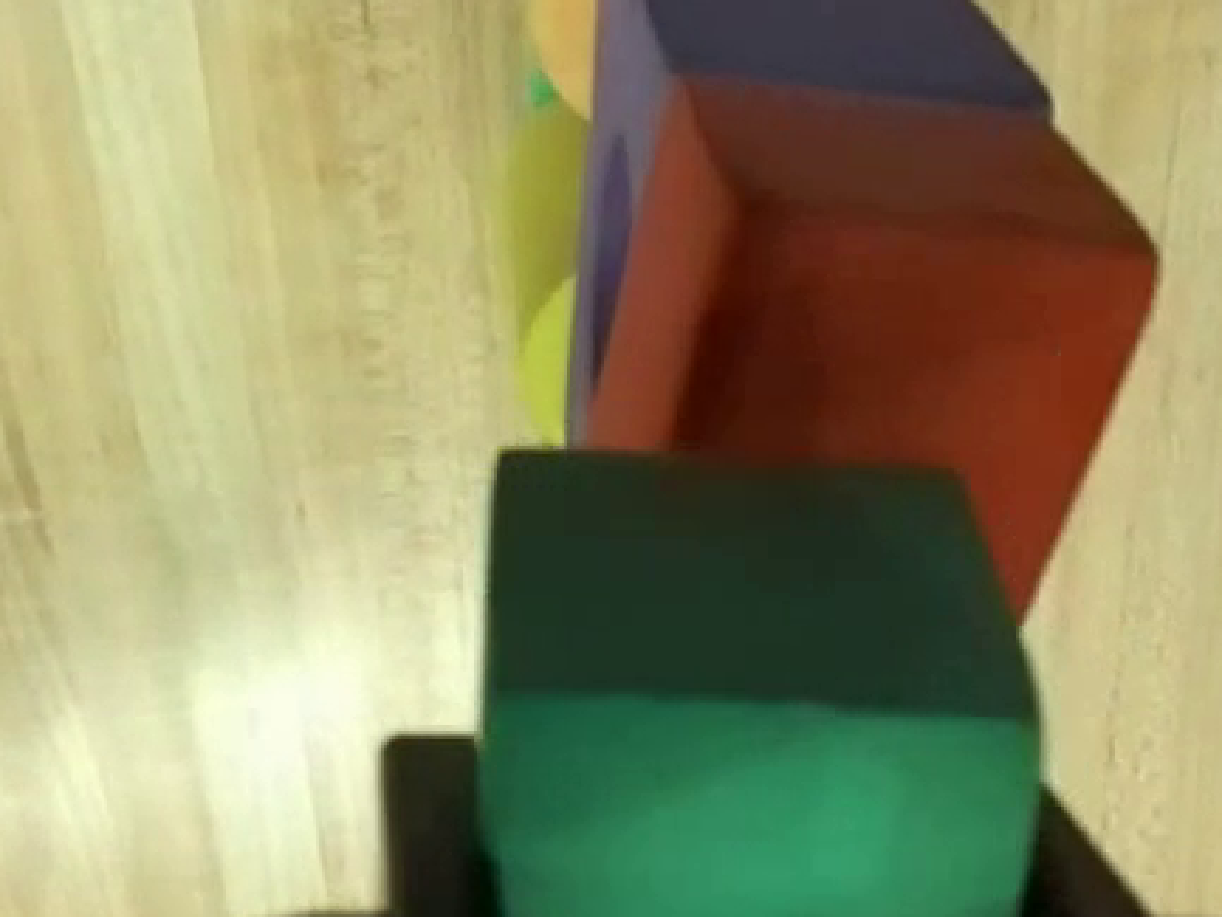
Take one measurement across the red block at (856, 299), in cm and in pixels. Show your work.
Real size ≈ 4.5 cm
Opposite edges: (638, 214), (1114, 400)
Size in the image = √((1114 − 638)² + (400 − 214)²) = 511 px
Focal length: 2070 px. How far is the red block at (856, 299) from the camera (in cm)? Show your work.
Depth = focal length × real size ÷ size in the image = 2070 × 4.5 ÷ 511 = 18.2 cm
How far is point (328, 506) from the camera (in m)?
0.480
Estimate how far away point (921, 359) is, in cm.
17.0
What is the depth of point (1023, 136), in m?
0.189
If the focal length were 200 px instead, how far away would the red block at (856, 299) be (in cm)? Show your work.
Depth = focal length × real size ÷ size in the image = 200 × 4.5 ÷ 511 = 1.8 cm
